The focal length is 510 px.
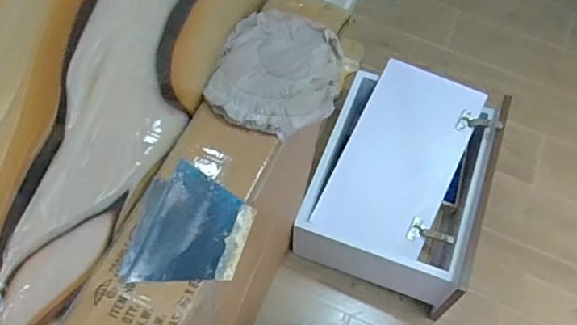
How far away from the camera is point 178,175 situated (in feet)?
1.830

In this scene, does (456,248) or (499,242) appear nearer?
(456,248)

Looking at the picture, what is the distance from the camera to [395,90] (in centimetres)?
146.4

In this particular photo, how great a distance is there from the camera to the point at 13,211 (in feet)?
1.123

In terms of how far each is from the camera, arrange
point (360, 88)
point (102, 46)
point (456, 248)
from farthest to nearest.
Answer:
point (360, 88) > point (456, 248) > point (102, 46)

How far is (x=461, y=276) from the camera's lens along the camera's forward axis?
120.3cm

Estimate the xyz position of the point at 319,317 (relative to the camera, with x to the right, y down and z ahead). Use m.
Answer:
(0.085, 0.419, 1.373)

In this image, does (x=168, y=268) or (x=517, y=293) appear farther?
(x=517, y=293)

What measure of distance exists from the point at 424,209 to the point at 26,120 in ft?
3.905

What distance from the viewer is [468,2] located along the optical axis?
7.130 feet

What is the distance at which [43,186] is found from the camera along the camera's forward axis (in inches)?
14.36

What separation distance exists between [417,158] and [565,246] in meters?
0.610

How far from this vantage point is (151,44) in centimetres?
44.6

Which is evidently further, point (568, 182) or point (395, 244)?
point (568, 182)

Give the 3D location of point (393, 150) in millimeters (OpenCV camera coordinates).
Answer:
(292, -32, 1433)

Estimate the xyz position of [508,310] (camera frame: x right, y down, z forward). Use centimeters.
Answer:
(59.3, 39.9, 137.2)

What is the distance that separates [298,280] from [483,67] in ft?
3.462

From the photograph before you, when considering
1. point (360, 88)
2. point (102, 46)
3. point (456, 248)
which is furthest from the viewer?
point (360, 88)

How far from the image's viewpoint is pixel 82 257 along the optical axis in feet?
1.570

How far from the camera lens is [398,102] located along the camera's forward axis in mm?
1458

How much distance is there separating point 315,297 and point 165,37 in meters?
1.063

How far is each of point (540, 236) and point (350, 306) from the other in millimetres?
699

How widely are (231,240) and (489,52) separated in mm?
1615
